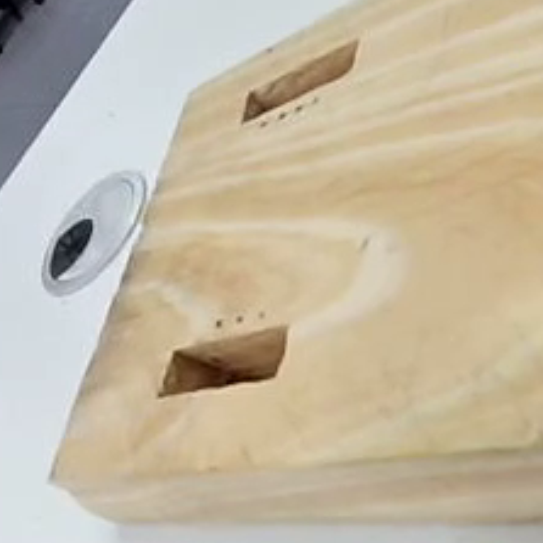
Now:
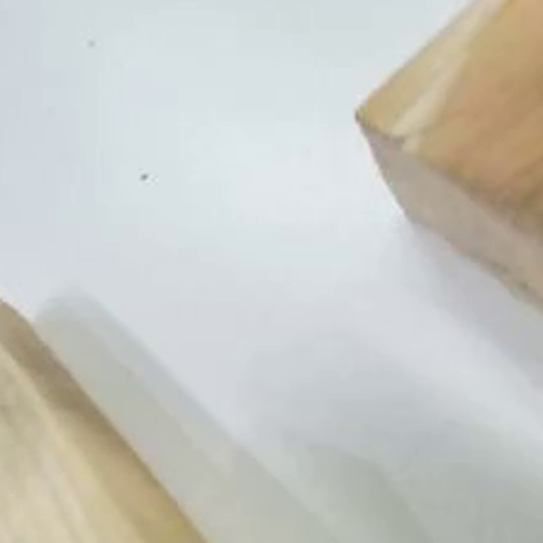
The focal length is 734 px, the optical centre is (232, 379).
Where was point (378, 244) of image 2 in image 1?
out of view
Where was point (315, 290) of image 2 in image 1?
out of view
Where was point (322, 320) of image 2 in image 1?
out of view
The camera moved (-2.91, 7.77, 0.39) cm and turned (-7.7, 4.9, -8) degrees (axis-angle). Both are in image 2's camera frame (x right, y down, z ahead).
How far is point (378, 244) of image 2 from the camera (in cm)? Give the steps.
In image 1: out of view, so can't triangulate
Depth: about 15.1 cm
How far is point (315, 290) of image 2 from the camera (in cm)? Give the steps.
In image 1: out of view, so can't triangulate
Depth: about 15.5 cm
